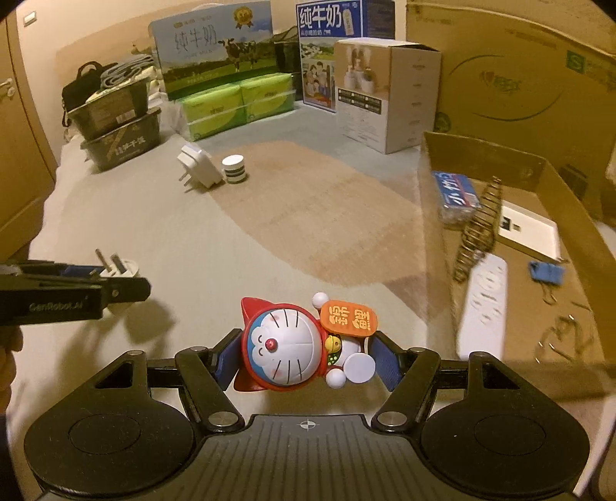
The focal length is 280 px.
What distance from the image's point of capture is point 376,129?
41.3cm

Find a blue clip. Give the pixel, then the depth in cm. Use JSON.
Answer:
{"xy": [547, 272], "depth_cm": 22.2}

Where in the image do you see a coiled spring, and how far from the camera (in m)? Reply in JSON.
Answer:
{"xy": [477, 227], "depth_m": 0.248}

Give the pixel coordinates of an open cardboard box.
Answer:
(431, 154)

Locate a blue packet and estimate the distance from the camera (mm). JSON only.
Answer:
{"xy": [454, 193], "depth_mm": 287}

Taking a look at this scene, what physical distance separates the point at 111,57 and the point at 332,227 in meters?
1.60

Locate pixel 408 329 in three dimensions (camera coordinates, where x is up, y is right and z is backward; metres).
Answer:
(-0.050, 0.082, -0.218)

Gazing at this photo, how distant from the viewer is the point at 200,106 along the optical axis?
18.95 inches

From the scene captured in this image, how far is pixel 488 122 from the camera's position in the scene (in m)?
0.35

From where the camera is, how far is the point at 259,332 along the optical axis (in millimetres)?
117

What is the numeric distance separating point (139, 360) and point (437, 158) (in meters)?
0.42

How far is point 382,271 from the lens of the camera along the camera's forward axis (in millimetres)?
261

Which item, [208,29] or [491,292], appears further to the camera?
[208,29]

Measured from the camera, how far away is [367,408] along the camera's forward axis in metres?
0.18

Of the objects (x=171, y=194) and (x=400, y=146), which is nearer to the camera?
(x=171, y=194)

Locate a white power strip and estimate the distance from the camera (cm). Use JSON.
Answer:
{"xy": [483, 305], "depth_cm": 20.4}

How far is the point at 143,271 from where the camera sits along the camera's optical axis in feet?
0.92

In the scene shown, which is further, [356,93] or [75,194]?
[75,194]

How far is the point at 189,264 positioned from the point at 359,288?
17.3 cm

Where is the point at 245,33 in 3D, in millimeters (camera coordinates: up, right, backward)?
(519, -135, -474)

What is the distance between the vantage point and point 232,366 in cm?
11.3

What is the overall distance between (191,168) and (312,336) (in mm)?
319
